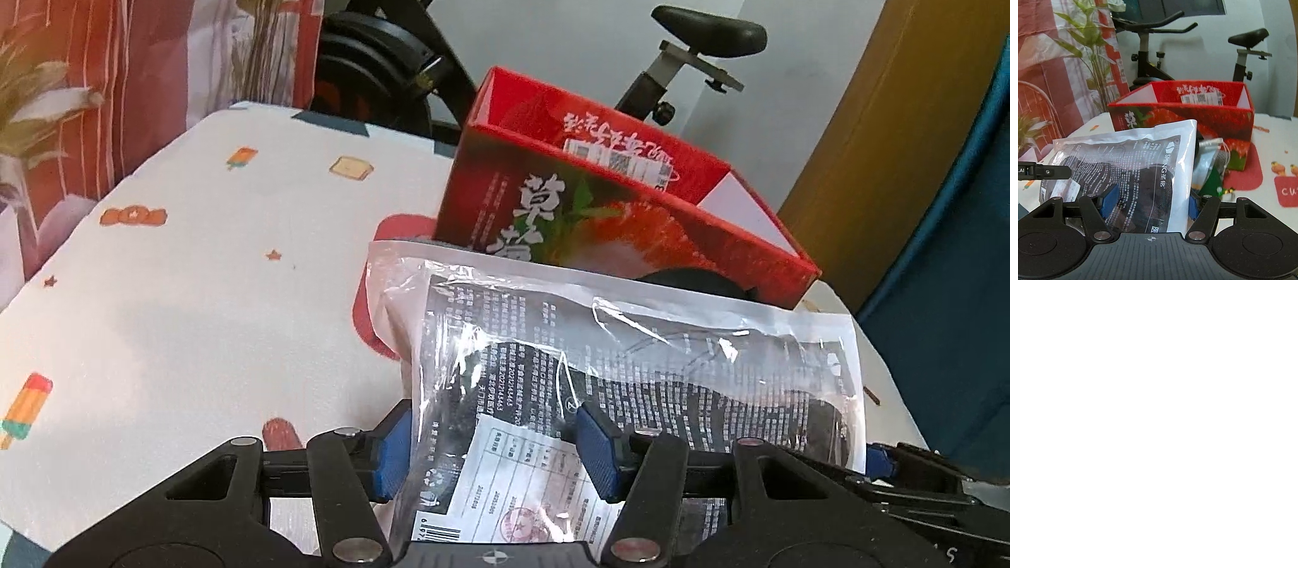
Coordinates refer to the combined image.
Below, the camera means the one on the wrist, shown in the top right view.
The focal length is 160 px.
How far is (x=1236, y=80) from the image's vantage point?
771 millimetres

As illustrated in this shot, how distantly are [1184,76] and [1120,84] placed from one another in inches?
21.18

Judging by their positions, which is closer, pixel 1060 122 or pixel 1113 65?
pixel 1060 122

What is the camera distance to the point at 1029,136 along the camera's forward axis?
1.336ft

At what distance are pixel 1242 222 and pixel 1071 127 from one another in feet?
2.168

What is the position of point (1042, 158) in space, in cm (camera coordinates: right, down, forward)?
(-40.5, 5.9, 45.4)

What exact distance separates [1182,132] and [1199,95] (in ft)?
1.166

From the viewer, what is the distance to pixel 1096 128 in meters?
0.579

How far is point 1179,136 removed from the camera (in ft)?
0.501

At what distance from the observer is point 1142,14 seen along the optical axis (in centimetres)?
112.1

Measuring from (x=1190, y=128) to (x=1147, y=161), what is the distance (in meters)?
0.053

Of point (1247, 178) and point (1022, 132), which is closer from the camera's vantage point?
point (1247, 178)

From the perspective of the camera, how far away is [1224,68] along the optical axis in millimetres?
999

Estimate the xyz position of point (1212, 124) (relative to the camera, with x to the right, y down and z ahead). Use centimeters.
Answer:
(9.4, -2.7, 26.6)

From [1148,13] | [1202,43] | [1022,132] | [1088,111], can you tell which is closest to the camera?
[1022,132]

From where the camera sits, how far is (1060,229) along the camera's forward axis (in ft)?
0.178

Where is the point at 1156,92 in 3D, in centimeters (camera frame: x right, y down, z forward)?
(-0.5, -16.0, 52.6)

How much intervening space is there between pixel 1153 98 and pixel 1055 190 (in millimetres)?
416

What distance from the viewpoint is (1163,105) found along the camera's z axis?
0.952 ft

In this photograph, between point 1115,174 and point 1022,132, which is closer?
point 1115,174

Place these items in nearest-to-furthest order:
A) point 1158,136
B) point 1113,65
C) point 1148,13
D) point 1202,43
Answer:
point 1158,136 < point 1113,65 < point 1202,43 < point 1148,13

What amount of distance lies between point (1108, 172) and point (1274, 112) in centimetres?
105.2

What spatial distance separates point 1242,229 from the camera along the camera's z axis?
5.8 centimetres
